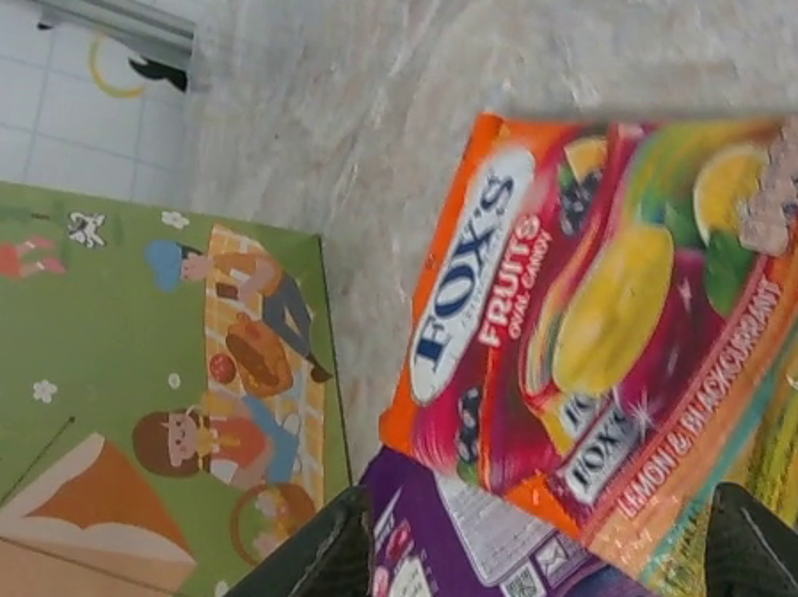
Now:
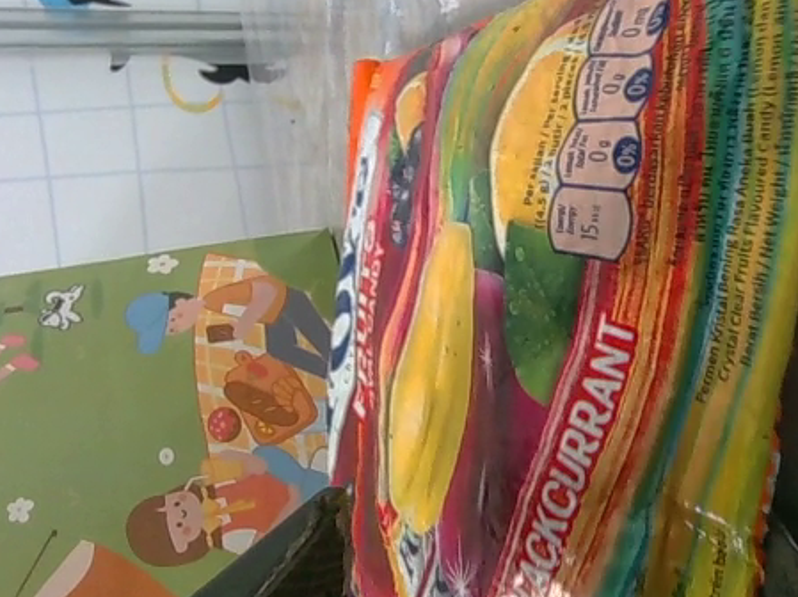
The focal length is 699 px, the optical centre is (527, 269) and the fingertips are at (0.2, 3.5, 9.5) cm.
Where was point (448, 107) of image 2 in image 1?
[639, 163]
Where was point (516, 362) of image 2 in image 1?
[710, 296]
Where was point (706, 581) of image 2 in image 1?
[795, 413]
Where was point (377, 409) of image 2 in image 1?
[528, 334]
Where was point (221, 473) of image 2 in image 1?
[216, 408]
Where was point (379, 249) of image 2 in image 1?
[546, 235]
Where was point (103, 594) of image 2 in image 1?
[105, 485]
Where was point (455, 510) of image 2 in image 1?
[641, 375]
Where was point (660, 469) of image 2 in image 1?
[785, 354]
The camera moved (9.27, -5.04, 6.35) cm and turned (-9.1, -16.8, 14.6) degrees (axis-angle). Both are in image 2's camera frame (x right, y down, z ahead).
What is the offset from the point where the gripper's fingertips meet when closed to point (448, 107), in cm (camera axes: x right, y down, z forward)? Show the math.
Same point in image 1: (639, 163)
Lens distortion: small
Corrected for the turn = (639, 163) rotated by (9.1, 16.8, -14.6) degrees = (823, -27)
Parallax in x = 823 − 448 = 375 px
Pixels from centre = 823 − 527 = 296 px
Depth = (focal length × move right − pixels from centre × move ahead) / parallax = (699 × 9.27 − 296 × 6.35) / 375 = (6479.73 − 1879.6) / 375 = 4600.13 / 375 = 12.3 cm
Right of the camera = (x − centre x) × depth / focal length = (448 − 527) × 12.3 / 699 = -1.4 cm
Down from the camera = (y − centre y) × depth / focal length = (107 − 269) × 12.3 / 699 = -2.9 cm
From the fingertips = (right, down, depth) − fingertips = (-1.4, -2.9, 12.3) − (0.2, 3.5, 9.5) = (-1.6, -6.4, 2.8) cm
If I closed now, would that point be between the fingertips? no
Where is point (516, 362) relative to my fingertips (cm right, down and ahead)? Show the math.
Same point in image 1: (710, 296)
Lens distortion: small
Corrected for the turn = (710, 296) rotated by (9.1, 16.8, -14.6) degrees = (943, 98)
Parallax in x = 943 − 516 = 427 px
Pixels from centre = 943 − 527 = 416 px
Depth = (focal length × move right − pixels from centre × move ahead) / parallax = (699 × 9.27 − 416 × 6.35) / 427 = (6479.73 − 2641.6) / 427 = 3838.13 / 427 = 9.0 cm
Right of the camera = (x − centre x) × depth / focal length = (516 − 527) × 9.0 / 699 = -0.1 cm
Down from the camera = (y − centre y) × depth / focal length = (362 − 269) × 9.0 / 699 = 1.2 cm
From the fingertips = (right, down, depth) − fingertips = (-0.1, 1.2, 9.0) − (0.2, 3.5, 9.5) = (-0.3, -2.3, -0.5) cm
If I closed now, would that point be between the fingertips? no
